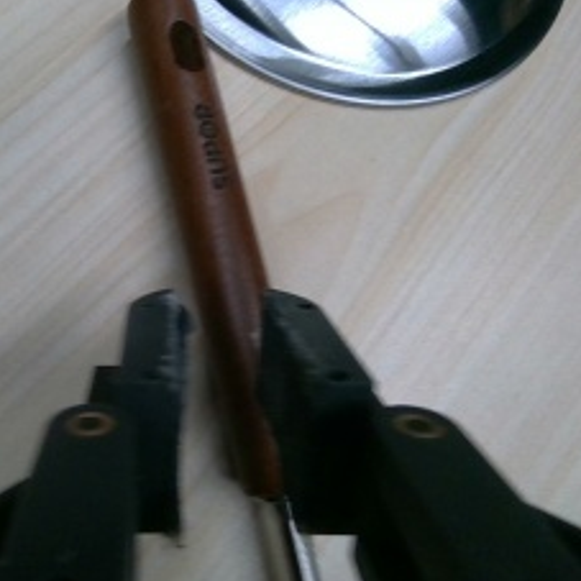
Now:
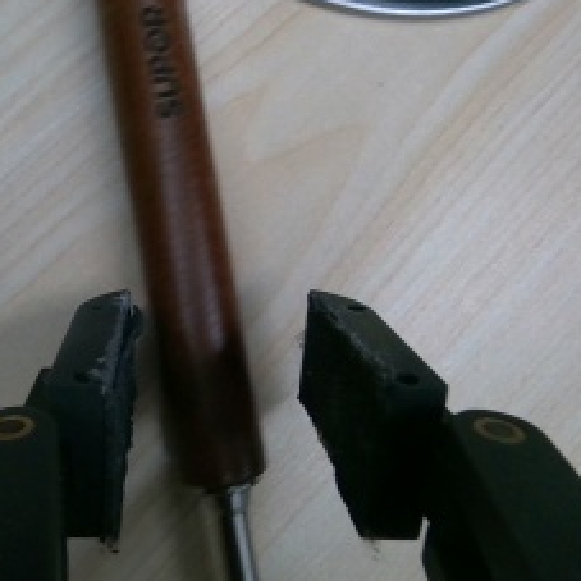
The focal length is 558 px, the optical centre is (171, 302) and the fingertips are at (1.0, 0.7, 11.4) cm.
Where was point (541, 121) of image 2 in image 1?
[501, 185]
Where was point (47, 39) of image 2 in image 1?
[100, 131]
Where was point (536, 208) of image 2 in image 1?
[507, 254]
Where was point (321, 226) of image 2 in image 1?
[335, 275]
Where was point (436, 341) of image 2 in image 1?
[439, 368]
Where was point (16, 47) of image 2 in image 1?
[76, 137]
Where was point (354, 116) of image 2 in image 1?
[354, 185]
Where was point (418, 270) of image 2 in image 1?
[418, 308]
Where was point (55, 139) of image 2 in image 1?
[110, 211]
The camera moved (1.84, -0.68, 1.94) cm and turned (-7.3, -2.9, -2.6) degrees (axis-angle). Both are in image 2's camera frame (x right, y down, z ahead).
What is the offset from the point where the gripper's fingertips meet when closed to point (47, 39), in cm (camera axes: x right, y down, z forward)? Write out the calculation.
Same point in image 1: (100, 131)
Lens distortion: small
Without the rotation = (100, 131) rotated by (7.3, 2.9, 2.6) degrees = (136, 48)
Disparity in x = 136 - 47 = 89 px
Pixels from centre = 136 - 171 = -35 px
Depth = (focal length * move right - pixels from centre * move ahead) / disparity = (558 * 1.84 - (-35) * 1.94) / 89 = (1026.72 - (-67.9)) / 89 = 1094.62 / 89 = 12.3 cm
Right of the camera = (x - centre x) * depth / focal length = (47 - 171) * 12.3 / 558 = -2.7 cm
Down from the camera = (y - centre y) * depth / focal length = (39 - 302) * 12.3 / 558 = -5.8 cm
From the fingertips = (right, down, depth) - fingertips = (-2.7, -5.8, 12.3) - (1.0, 0.7, 11.4) = (-3.7, -6.5, 0.9) cm
Is that point where the fingertips would close? no
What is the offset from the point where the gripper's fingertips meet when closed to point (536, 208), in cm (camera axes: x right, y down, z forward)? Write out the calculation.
Same point in image 1: (507, 254)
Lens distortion: small
Without the rotation = (507, 254) rotated by (7.3, 2.9, 2.6) degrees = (557, 195)
Disparity in x = 557 - 536 = 21 px
Pixels from centre = 557 - 171 = 386 px
Depth = (focal length * move right - pixels from centre * move ahead) / disparity = (558 * 1.84 - 386 * 1.94) / 21 = (1026.72 - 748.84) / 21 = 277.88 / 21 = 13.2 cm
Right of the camera = (x - centre x) * depth / focal length = (536 - 171) * 13.2 / 558 = 8.6 cm
Down from the camera = (y - centre y) * depth / focal length = (208 - 302) * 13.2 / 558 = -2.2 cm
From the fingertips = (right, down, depth) - fingertips = (8.6, -2.2, 13.2) - (1.0, 0.7, 11.4) = (7.6, -2.9, 1.8) cm
Is that point where the fingertips would close? no
